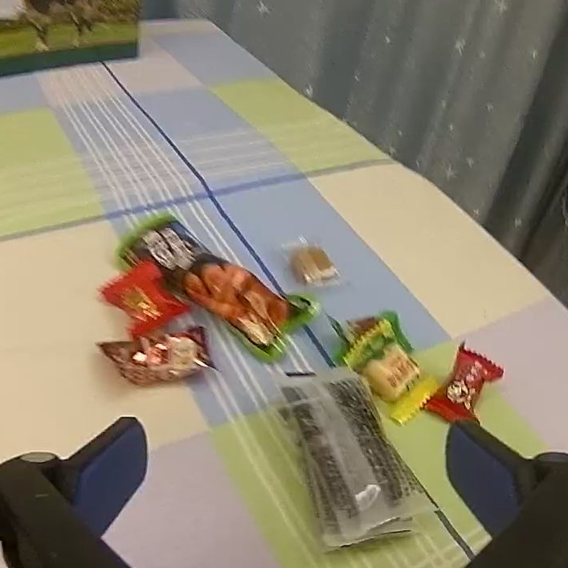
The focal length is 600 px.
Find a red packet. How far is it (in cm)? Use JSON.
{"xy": [454, 402], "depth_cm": 28.8}
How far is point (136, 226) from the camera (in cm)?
36.8
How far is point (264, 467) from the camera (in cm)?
25.4
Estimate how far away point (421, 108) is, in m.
1.18
